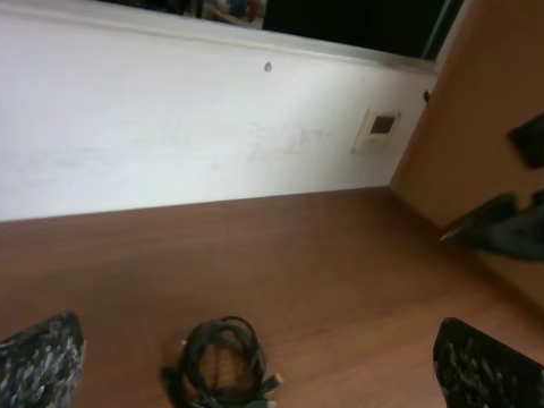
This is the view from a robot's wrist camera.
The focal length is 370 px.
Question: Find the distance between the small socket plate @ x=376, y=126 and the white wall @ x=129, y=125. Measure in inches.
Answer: 26.0 in

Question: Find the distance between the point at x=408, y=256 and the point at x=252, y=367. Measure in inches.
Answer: 21.2 in

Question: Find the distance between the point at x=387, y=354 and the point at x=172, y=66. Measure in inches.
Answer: 25.2 in

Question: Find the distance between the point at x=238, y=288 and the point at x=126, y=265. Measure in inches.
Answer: 8.2 in

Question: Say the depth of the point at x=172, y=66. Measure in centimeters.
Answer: 66.0 cm

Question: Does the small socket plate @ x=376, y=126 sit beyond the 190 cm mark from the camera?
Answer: no

